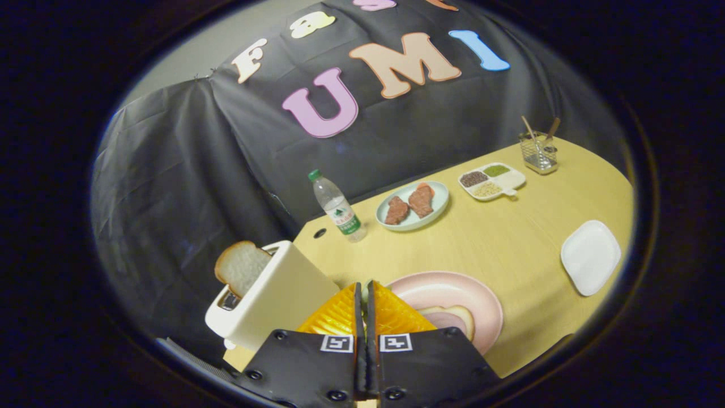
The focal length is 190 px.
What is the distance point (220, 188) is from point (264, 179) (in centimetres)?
25.9

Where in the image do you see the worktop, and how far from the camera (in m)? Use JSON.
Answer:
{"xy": [510, 243], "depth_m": 0.242}

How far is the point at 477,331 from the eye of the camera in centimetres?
13.8

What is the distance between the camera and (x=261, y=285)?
19.3 cm

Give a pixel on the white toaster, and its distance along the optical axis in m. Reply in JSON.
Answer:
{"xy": [272, 300], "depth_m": 0.195}

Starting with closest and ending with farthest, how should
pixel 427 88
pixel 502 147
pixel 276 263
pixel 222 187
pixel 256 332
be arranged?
pixel 256 332 → pixel 276 263 → pixel 427 88 → pixel 502 147 → pixel 222 187

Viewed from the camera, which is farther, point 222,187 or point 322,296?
point 222,187

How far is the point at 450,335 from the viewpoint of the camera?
0.059m

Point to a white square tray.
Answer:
[591, 256]

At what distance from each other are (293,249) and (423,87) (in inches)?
29.09

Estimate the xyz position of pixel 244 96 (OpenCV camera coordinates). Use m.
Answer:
(-0.644, -0.688, 0.618)

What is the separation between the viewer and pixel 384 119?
639 mm

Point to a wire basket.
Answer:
(538,152)

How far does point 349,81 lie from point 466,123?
500mm

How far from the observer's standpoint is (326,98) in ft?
2.028

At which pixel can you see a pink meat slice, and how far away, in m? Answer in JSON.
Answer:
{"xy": [450, 318], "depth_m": 0.171}

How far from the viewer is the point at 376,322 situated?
8.5 centimetres

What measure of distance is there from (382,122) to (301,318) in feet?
2.427

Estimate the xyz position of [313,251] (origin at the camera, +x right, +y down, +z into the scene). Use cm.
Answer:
(-16.9, 14.5, 55.4)

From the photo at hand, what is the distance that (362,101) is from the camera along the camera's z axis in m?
0.609

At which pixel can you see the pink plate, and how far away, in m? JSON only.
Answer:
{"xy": [453, 294], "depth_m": 0.213}

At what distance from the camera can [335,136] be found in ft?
2.339

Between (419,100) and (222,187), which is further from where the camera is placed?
(222,187)
